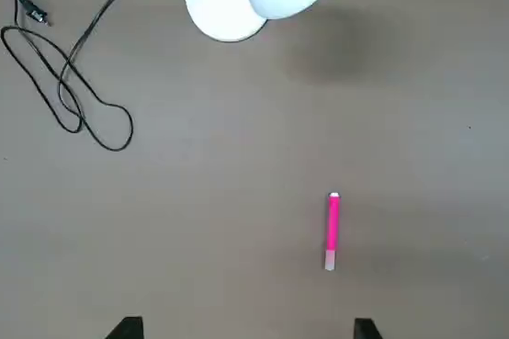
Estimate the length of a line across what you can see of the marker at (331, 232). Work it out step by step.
Real size: about 13.3 cm
Opposite edges: (330, 270), (334, 192)
Size in pixels = sqrt((334 - 330)^2 + (270 - 192)^2) = 78 px
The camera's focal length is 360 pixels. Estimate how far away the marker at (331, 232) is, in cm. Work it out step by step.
Depth = focal length * real size / size in pixels = 360 * 13.3 / 78 = 61.4 cm
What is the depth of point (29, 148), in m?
0.61
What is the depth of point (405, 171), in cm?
59.2
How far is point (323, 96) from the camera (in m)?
0.58
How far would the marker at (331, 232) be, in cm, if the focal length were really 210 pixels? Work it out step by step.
Depth = focal length * real size / size in pixels = 210 * 13.3 / 78 = 35.8 cm
